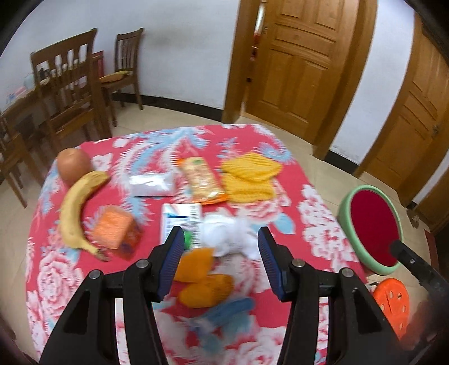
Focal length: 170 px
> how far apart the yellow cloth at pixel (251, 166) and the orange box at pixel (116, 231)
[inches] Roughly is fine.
Around 9 inches
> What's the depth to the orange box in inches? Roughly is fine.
Around 6 inches
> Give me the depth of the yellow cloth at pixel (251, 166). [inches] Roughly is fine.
Around 11 inches
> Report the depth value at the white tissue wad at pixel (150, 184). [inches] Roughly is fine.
Around 9 inches
